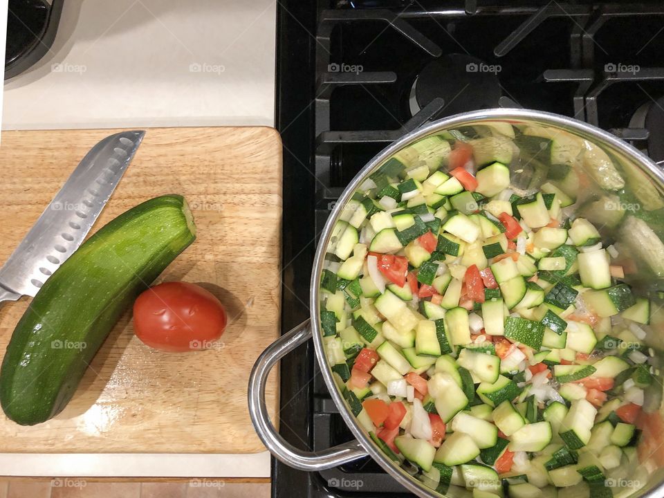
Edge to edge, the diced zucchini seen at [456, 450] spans 2.1 cm.
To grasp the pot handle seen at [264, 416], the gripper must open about 8.4 cm.
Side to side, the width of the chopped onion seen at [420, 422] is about 1.4 cm.
